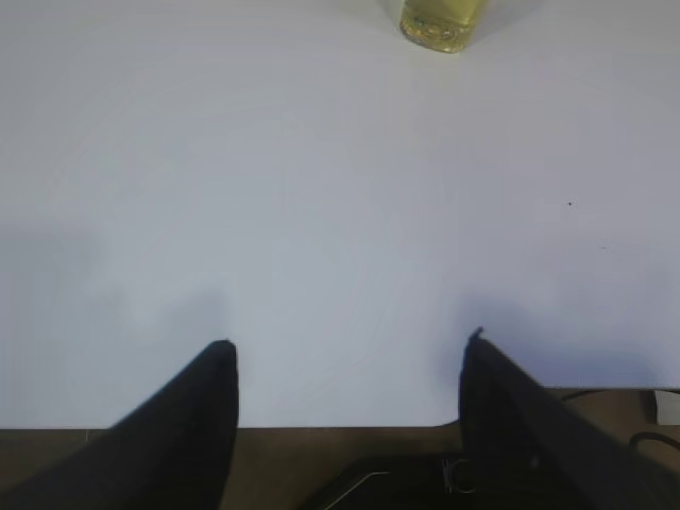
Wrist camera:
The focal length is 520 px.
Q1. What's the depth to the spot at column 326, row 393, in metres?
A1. 0.339 metres.

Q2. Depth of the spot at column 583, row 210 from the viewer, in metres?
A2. 0.403 metres.

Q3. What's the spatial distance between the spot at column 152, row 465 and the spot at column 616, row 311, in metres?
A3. 0.382 metres.

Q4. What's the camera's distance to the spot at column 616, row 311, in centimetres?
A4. 38.0 centimetres.

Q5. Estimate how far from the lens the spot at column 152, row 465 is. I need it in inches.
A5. 2.8 inches.

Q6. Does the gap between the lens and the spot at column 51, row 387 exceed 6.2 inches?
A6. Yes.

